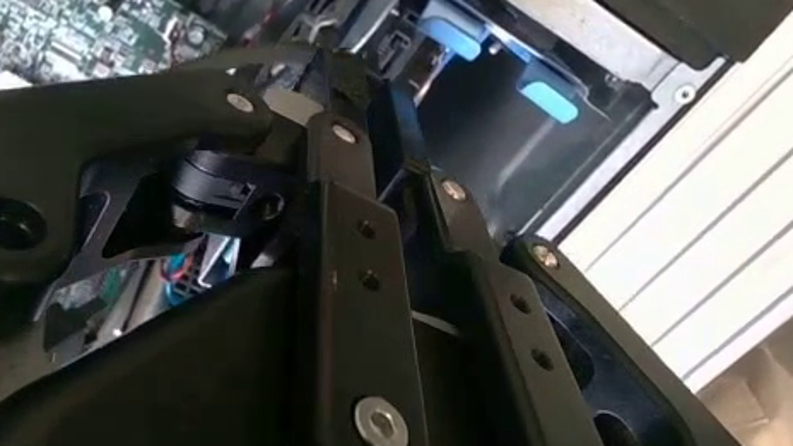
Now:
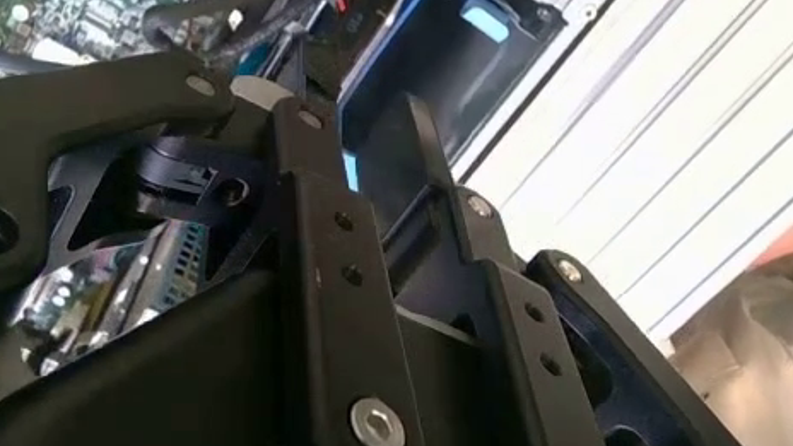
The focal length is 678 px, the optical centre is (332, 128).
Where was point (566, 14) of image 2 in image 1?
[656, 95]
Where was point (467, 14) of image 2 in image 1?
[526, 89]
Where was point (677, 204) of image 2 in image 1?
[717, 259]
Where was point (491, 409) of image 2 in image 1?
on the gripper
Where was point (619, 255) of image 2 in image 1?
[649, 313]
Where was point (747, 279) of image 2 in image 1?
hidden
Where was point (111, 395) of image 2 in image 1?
on the gripper
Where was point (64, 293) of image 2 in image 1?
hidden
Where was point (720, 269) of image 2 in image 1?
[759, 328]
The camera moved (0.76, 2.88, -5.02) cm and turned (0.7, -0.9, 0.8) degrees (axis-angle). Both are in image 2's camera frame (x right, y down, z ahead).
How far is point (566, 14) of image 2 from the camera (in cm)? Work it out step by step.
In image 1: (656, 95)
Lens distortion: small
Without the rotation = (656, 95) rotated by (-0.7, 0.9, -0.8) degrees = (669, 98)
Parallax in x = 669 - 566 = 103 px
Pixels from centre = 669 - 332 = 337 px
Depth = (focal length · move right - pixels from centre · move ahead) / parallax = (678 · 0.76 - 337 · (-5.02)) / 103 = (515.28 - (-1691.74)) / 103 = 2207.02 / 103 = 21.4 cm
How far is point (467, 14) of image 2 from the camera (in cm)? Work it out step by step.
In image 1: (526, 89)
Lens distortion: small
Without the rotation = (526, 89) rotated by (-0.7, 0.9, -0.8) degrees = (537, 94)
Parallax in y = 94 - 14 = 80 px
Pixels from centre = 94 - 128 = -34 px
Depth = (focal length · move down - pixels from centre · move ahead) / parallax = (678 · 2.88 - (-34) · (-5.02)) / 80 = (1952.64 - 170.68) / 80 = 1781.96 / 80 = 22.3 cm
